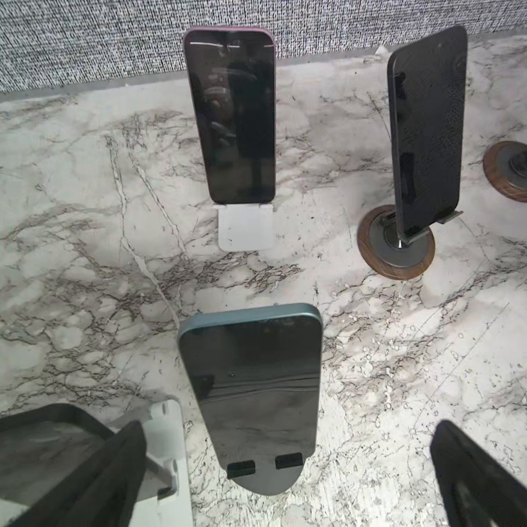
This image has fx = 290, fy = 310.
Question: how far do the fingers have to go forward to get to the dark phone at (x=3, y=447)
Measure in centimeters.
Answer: 2.3 cm more.

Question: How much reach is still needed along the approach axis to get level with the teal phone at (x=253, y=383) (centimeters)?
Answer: 6.0 cm forward.

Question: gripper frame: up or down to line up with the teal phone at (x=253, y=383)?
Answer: The gripper should go down.

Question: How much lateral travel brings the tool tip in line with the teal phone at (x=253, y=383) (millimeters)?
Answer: Roughly 17 mm left.

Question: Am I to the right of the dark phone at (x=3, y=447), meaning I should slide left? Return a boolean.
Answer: true

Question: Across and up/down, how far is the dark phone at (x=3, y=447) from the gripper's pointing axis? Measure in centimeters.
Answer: Shift 12.4 cm left and 3.5 cm down.

